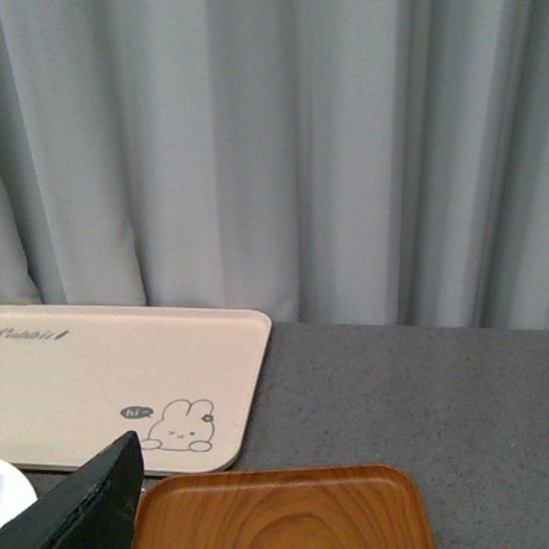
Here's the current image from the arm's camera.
The left/right displacement of the plate at 10,491 relative to the tool tip is 23.7 cm left.
From the wrist cam's viewpoint, getting the tool on the plate at 10,491 means going down.
